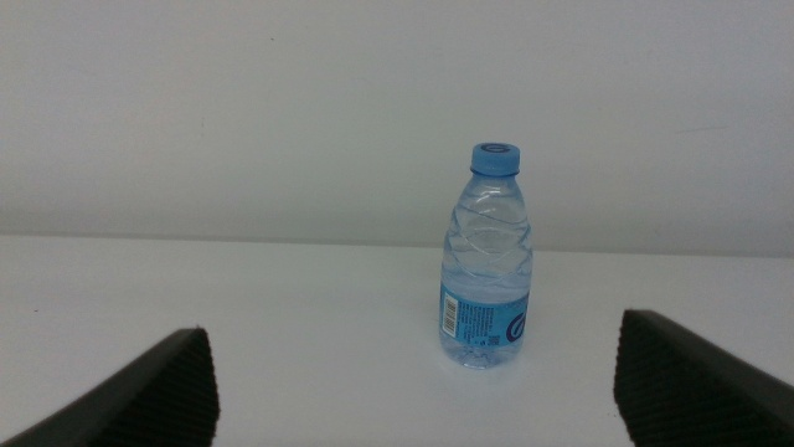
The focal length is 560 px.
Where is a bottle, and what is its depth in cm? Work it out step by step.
Pixel: (486, 266)
Opposite edges: (444, 252), (532, 258)
Span in pixels = sqrt((532 - 444)**2 + (258 - 252)**2) = 88 px
Physical span ~ 6.0 cm
Depth = focal length * physical span / span in pixels = 560 * 6.0 / 88 = 38.2 cm
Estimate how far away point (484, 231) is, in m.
0.365
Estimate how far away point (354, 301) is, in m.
0.520
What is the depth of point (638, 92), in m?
0.588
